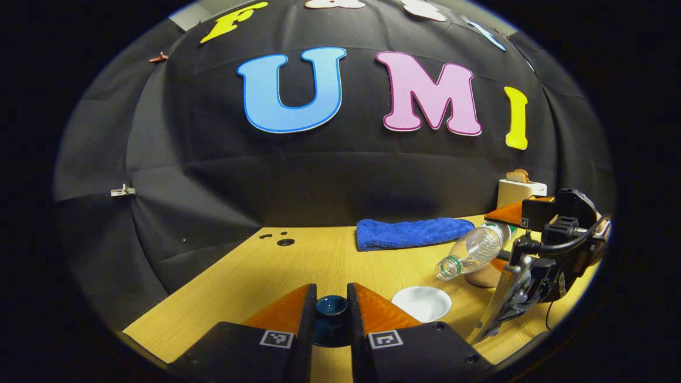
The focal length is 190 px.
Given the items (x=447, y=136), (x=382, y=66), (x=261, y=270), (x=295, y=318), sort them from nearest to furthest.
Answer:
(x=295, y=318) < (x=261, y=270) < (x=382, y=66) < (x=447, y=136)

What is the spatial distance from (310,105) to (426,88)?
0.346 m

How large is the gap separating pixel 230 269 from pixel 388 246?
1.274 ft

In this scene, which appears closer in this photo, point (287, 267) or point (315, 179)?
point (287, 267)

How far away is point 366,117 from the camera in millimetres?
479

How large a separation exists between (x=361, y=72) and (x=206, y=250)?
2.754ft

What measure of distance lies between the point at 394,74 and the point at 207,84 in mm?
591

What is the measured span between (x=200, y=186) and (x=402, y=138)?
2.232 ft

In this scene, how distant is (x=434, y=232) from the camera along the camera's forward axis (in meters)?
0.482

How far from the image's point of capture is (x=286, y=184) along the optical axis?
0.555 meters

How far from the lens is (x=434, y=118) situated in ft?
1.536

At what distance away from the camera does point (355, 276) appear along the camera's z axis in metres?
0.338

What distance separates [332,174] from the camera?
0.540m

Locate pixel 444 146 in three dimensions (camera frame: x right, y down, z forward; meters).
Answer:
(0.316, -0.155, 0.499)

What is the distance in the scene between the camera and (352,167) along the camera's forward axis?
1.738 feet

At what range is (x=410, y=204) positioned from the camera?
0.574 metres

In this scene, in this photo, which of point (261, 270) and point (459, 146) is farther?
point (459, 146)

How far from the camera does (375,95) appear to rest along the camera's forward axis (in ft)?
1.504

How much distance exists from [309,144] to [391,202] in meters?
0.310

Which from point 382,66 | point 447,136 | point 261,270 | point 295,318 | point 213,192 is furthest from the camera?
point 213,192

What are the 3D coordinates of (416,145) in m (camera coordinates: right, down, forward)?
(0.217, -0.152, 0.501)

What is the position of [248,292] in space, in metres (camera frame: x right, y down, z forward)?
(-0.163, 0.206, 0.267)

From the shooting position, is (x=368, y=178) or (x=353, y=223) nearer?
(x=368, y=178)
